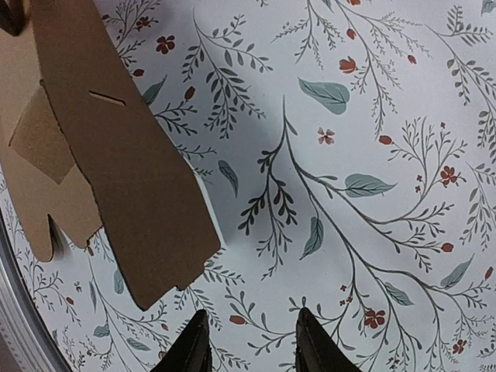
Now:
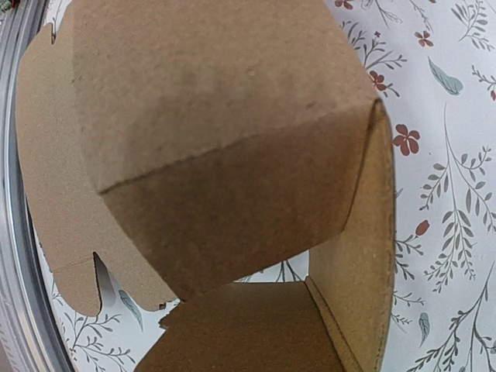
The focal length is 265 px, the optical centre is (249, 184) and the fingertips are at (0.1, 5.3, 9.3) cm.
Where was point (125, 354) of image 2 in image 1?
[57, 278]
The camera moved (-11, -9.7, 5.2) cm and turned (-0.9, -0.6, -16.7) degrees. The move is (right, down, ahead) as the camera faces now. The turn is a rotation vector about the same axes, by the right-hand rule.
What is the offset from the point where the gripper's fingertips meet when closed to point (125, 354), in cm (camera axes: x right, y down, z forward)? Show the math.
Same point in image 1: (57, 278)
Lens distortion: too large to triangulate
Depth ≈ 15.4 cm
Right of the camera ≈ -9.2 cm
Down from the camera ≈ 12.6 cm
From the fingertips = (right, down, depth) - fingertips = (-9.2, 12.6, 15.4) - (0.1, 5.3, 9.3) = (-9.3, 7.3, 6.1) cm
Is that point where the fingertips would close? no
